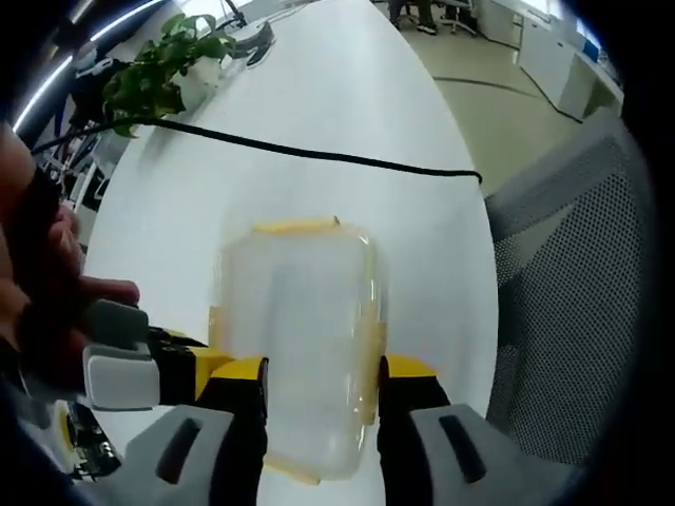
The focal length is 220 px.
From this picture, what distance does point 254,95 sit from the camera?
1.110 ft

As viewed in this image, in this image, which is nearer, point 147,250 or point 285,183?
point 285,183

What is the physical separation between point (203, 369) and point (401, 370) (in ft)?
0.32

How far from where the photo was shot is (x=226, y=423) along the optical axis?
0.165ft

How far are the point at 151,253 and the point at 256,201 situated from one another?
24.4cm

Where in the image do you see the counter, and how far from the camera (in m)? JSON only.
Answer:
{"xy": [316, 116], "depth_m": 0.268}

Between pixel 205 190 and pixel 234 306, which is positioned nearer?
pixel 234 306

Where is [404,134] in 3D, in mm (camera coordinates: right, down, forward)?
(84, -141, 224)

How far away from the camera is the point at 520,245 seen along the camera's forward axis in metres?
0.16

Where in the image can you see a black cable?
(316, 155)

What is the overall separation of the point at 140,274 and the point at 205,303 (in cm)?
21.1

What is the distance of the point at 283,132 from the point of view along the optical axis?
0.28 meters

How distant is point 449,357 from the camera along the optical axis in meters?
0.16

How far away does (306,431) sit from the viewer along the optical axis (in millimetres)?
167

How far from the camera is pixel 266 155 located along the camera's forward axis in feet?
0.89

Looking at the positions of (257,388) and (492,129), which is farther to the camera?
(492,129)

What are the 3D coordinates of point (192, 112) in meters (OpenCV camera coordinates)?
(-0.375, -0.382, 0.417)

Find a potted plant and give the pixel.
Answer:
(158, 77)

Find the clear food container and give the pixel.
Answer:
(301, 353)

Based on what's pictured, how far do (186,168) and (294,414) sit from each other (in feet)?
1.41

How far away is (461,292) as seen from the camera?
16.8 cm
